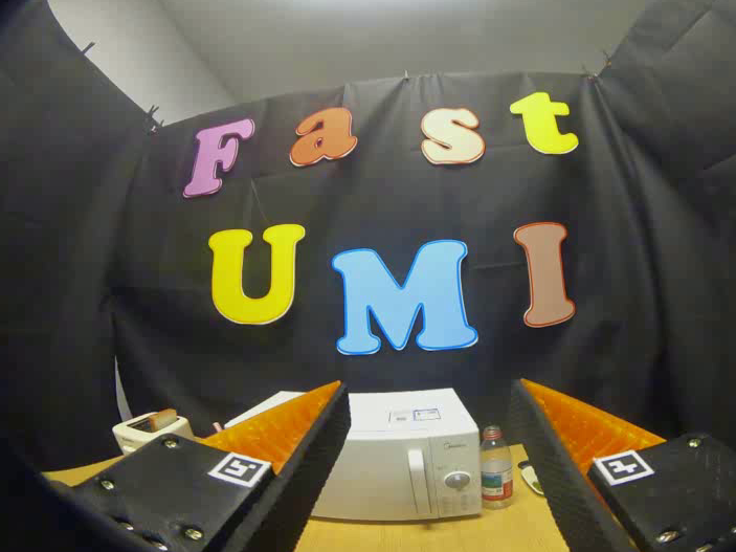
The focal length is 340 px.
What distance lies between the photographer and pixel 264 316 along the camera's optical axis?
90.2cm

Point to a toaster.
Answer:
(151, 426)

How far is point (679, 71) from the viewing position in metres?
0.416

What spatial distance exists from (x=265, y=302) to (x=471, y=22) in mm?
2088

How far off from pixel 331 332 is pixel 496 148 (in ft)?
2.448

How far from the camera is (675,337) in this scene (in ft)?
1.781

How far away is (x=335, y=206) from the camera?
0.934 meters

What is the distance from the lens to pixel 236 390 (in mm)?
878

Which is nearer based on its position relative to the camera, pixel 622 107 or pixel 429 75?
pixel 622 107

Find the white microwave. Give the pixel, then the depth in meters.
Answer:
[399, 468], 0.435 meters

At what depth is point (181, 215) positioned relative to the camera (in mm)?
1020

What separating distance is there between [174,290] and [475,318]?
88.8cm

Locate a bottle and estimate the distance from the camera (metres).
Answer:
[496, 479], 0.429 metres

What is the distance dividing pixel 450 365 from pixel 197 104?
2421mm

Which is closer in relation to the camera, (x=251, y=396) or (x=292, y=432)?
(x=292, y=432)

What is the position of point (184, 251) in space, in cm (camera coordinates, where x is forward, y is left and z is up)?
(98.3, 59.0, 7.3)

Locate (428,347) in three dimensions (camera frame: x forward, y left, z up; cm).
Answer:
(80.7, -14.1, -19.9)

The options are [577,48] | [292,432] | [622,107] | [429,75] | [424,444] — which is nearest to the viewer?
[292,432]

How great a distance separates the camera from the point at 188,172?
1063 mm

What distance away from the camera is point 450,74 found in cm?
97.5
